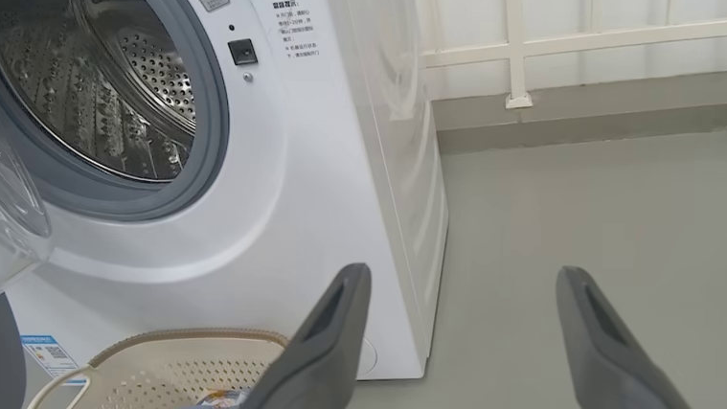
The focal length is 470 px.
* **the spot at pixel (443, 90) depth value:** 1.262 meters
* **the spot at pixel (632, 147) depth value:** 1.017 meters
* **the spot at pixel (215, 158) depth value:** 0.510 meters
* **the spot at pixel (557, 164) depth value:** 1.038 meters
* **the spot at pixel (437, 368) depth value:** 0.635 meters
* **the spot at pixel (421, 215) depth value:** 0.671 meters
* **range to the spot at pixel (170, 364):** 0.652 meters
* **Euclidean distance the spot at pixel (421, 215) to the spot at pixel (437, 368):** 0.211 meters
